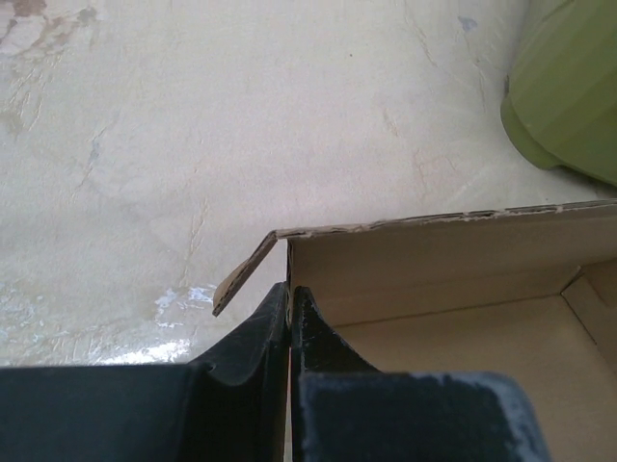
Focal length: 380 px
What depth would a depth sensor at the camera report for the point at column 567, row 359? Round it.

The camera sees the point at column 567, row 359 at a depth of 10 in.

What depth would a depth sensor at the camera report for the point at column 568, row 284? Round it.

The camera sees the point at column 568, row 284 at a depth of 10 in.

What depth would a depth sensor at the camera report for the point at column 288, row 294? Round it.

The camera sees the point at column 288, row 294 at a depth of 5 in.

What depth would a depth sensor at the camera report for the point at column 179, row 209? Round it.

The camera sees the point at column 179, row 209 at a depth of 10 in.

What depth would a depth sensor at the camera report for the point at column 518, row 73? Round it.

The camera sees the point at column 518, row 73 at a depth of 11 in.

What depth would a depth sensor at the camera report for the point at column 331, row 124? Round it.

The camera sees the point at column 331, row 124 at a depth of 12 in.

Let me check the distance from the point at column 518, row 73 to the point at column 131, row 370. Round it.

A straight line from the point at column 518, row 73 to the point at column 131, row 370 would be 13 in long.

